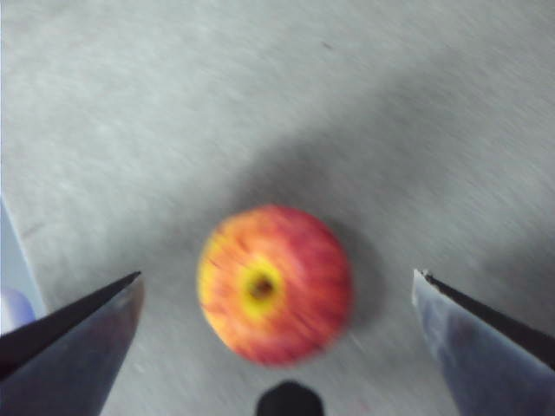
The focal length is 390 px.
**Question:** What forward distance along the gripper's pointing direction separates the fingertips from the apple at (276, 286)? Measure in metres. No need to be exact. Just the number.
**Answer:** 0.03

